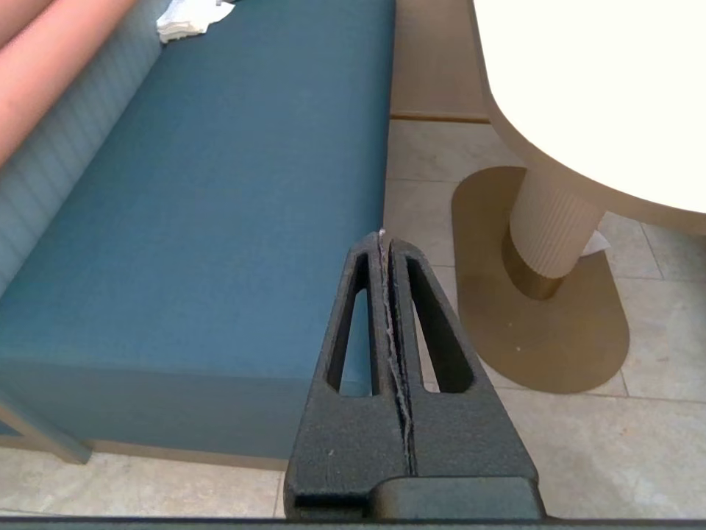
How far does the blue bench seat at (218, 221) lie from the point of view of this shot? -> Around 67.4 cm
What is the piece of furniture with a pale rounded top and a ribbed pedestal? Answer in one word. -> Table
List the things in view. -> A blue bench, a pink cushioned backrest, a crumpled white item, a pedestal table, a tiled floor and your black gripper.
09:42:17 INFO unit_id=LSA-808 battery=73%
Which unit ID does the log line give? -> It gives LSA-808.
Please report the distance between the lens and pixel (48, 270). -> Around 61.3 cm
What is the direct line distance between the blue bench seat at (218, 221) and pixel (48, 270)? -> Around 22.8 cm
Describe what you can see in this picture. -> Your black gripper is closed in front of a blue upholstered bench, with a white-topped table on a pedestal to the right and a tiled floor below.
